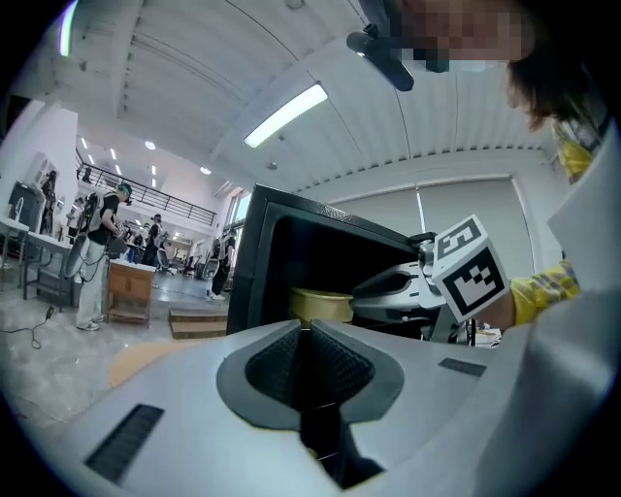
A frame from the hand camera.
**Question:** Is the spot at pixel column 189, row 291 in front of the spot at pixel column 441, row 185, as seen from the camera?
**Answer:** No.

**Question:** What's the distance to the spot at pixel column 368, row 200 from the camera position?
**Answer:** 2.31 meters.

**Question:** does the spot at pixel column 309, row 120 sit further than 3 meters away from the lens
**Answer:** No.

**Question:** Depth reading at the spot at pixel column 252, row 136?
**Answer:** 1.41 meters.

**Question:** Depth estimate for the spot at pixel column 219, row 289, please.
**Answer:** 2.68 meters.

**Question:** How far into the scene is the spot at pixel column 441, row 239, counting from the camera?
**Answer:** 0.14 meters.

